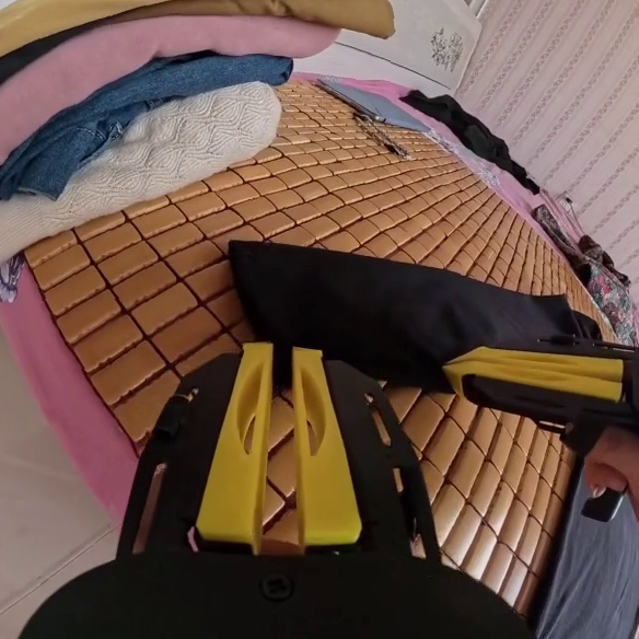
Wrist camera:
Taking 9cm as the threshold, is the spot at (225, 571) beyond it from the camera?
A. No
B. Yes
A
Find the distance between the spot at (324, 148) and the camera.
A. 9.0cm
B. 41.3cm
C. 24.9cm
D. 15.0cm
B
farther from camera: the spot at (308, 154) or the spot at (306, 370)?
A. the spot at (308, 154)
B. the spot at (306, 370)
A
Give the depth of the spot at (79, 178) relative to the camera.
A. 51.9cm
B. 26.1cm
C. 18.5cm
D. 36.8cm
C
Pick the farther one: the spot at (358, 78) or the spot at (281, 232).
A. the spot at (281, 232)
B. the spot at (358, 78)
B
